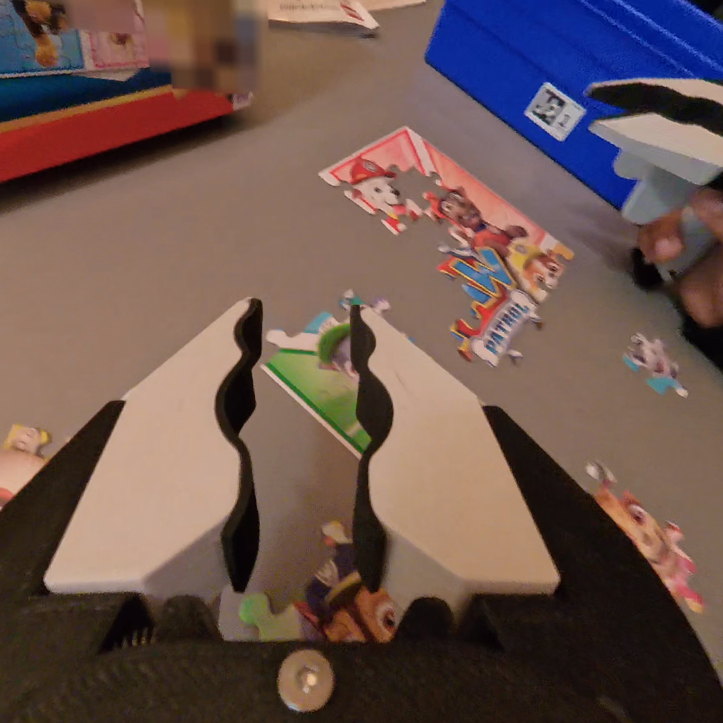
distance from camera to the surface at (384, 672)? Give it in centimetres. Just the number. 5.1
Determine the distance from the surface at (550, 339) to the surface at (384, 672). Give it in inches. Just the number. 11.4
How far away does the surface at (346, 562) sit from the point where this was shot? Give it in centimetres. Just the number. 19.0
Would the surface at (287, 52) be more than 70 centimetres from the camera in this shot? No.
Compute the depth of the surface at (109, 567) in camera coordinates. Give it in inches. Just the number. 2.4
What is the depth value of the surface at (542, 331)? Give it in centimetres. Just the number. 31.4
